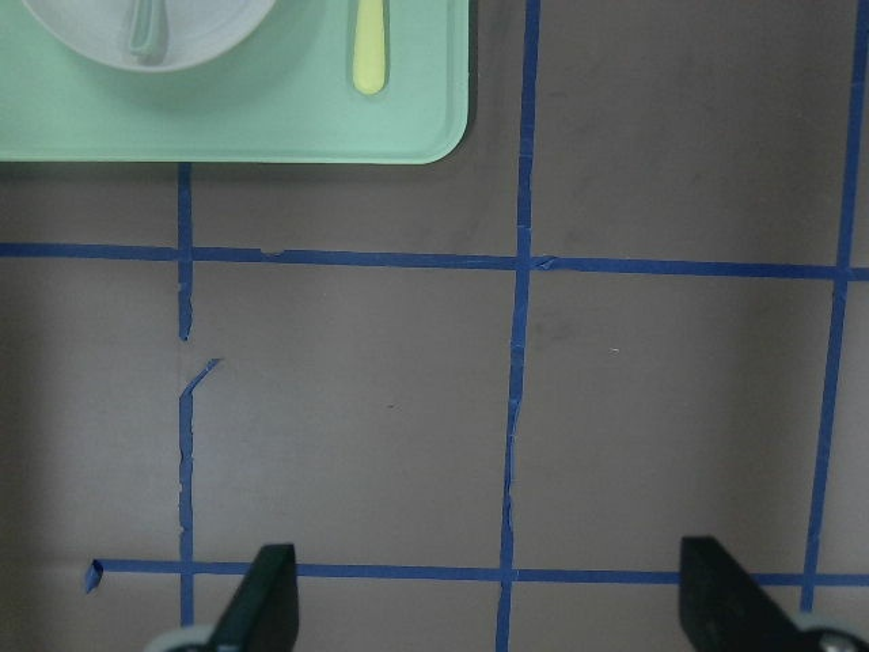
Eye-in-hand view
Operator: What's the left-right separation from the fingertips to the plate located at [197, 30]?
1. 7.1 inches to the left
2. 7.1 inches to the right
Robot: 1
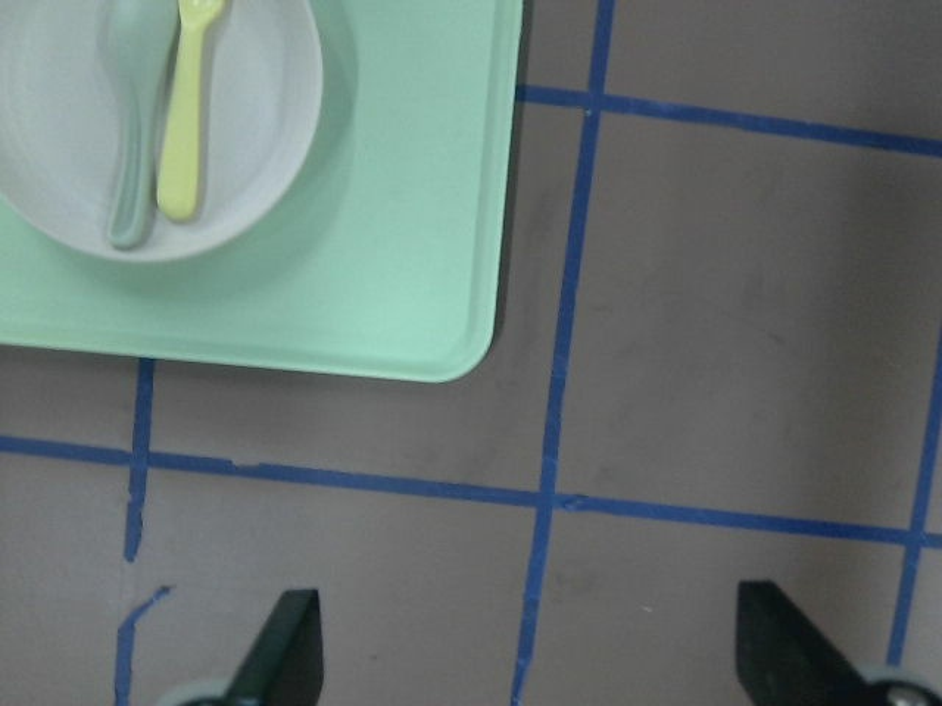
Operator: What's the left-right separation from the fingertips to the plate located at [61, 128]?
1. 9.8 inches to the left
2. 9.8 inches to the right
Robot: 1
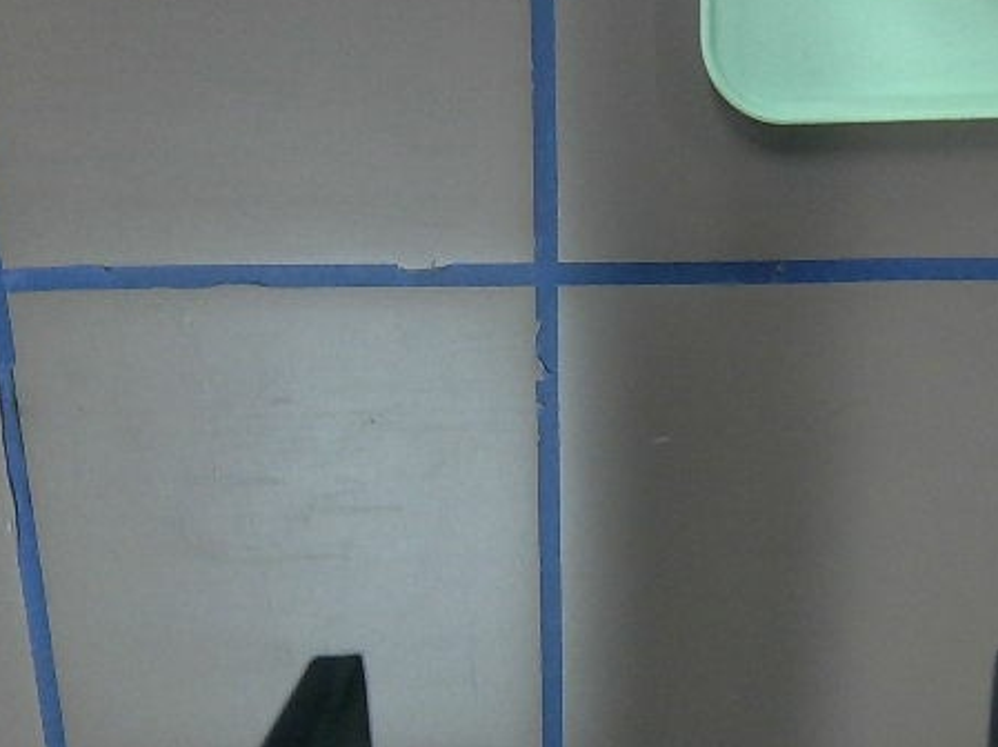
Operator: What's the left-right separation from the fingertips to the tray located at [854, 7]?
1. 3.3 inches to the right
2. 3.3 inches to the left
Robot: 1
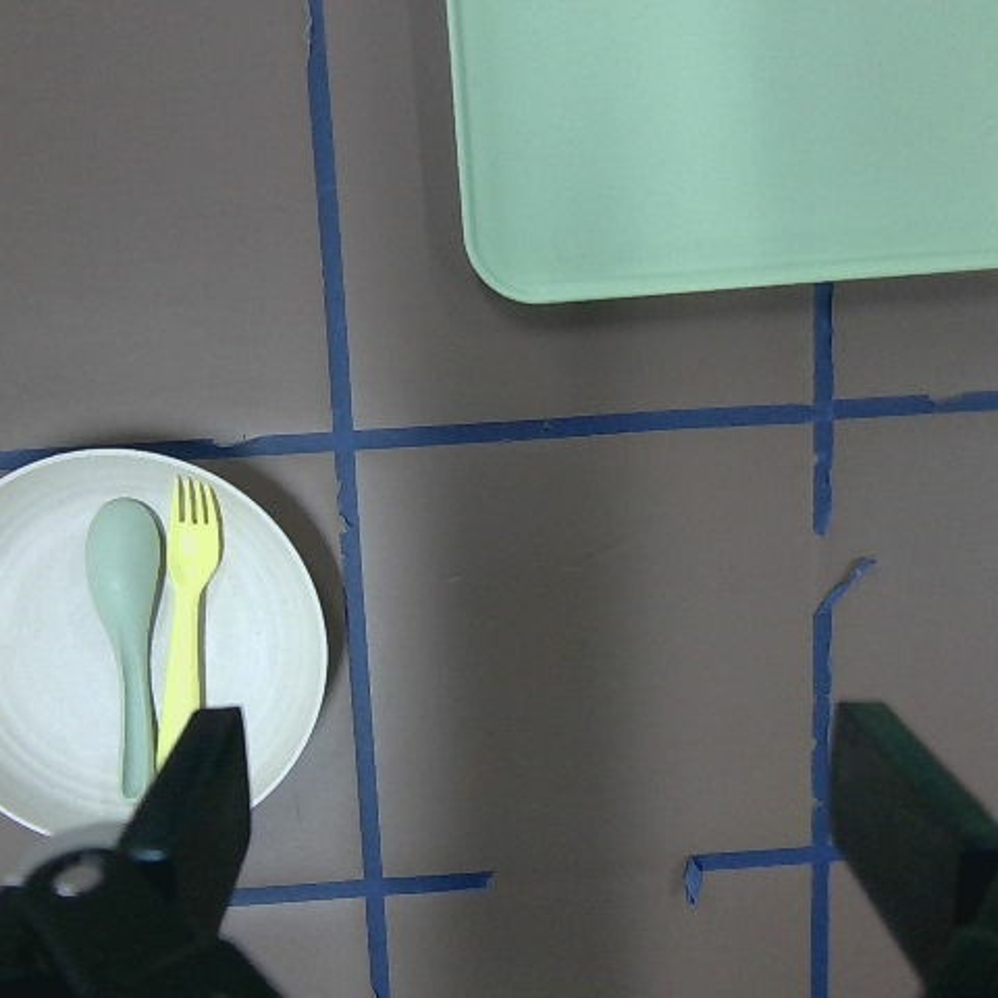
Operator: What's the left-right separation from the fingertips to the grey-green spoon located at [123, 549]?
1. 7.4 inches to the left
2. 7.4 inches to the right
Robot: 1
